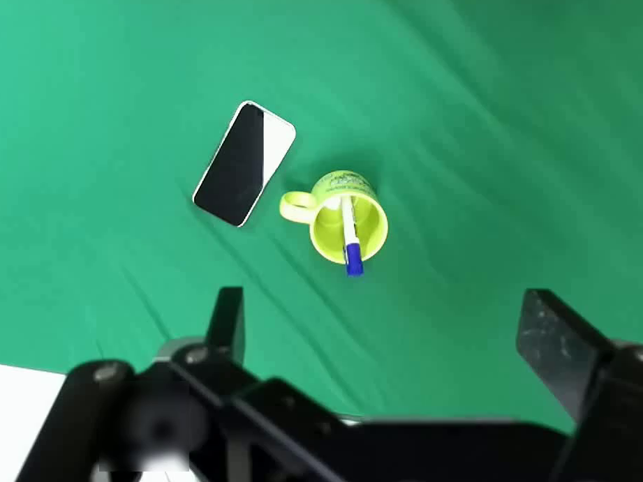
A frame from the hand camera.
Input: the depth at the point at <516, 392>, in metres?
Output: 0.798 metres.
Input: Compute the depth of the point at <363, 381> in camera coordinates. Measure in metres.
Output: 0.775 metres.
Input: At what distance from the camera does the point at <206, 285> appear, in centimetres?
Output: 69.7 centimetres.
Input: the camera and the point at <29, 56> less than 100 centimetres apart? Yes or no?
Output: Yes.
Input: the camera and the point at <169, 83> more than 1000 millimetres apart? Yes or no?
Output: No.
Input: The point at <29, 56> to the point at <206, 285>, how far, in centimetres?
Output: 34.9 centimetres.
